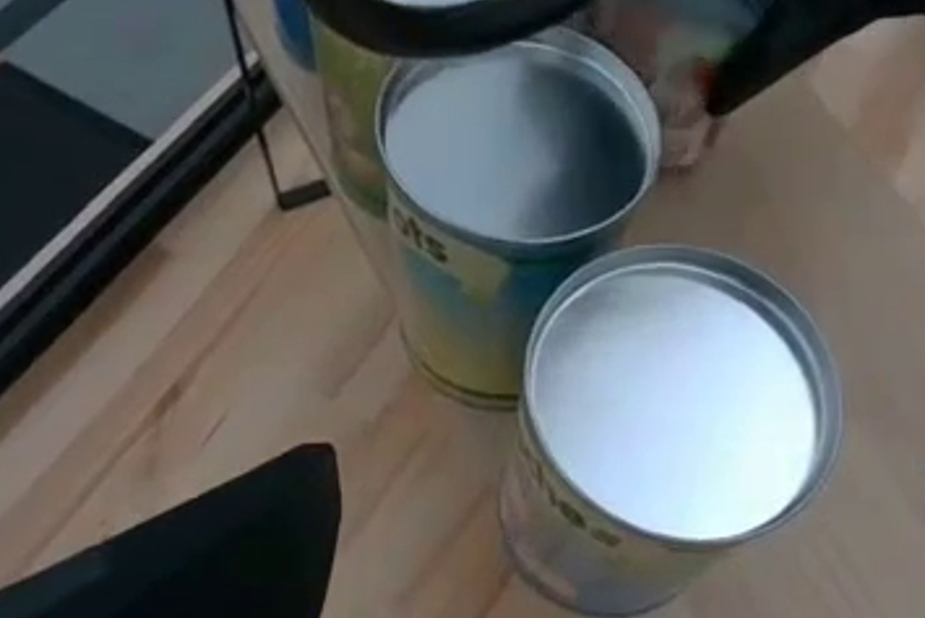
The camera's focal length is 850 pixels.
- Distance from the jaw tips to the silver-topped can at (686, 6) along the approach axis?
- 20.4 cm
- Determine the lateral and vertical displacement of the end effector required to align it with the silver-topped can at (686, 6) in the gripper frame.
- right: 2.5 cm / up: 6.7 cm
